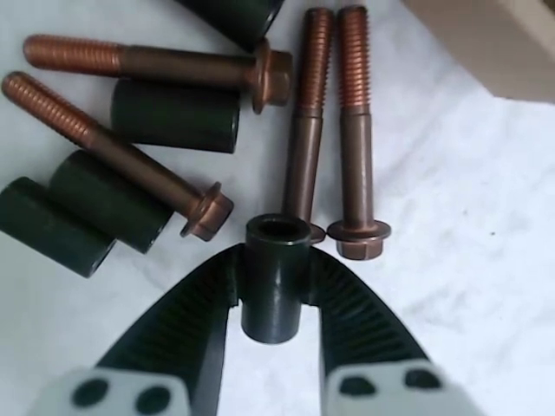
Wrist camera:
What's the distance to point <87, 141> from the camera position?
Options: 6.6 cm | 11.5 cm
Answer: 11.5 cm
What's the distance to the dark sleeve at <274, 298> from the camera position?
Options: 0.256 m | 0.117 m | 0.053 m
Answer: 0.117 m
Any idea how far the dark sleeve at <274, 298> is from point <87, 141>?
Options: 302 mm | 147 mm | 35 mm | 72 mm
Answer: 72 mm
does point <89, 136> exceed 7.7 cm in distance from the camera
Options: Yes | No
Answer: Yes
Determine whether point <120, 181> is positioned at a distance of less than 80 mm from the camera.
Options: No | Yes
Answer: No
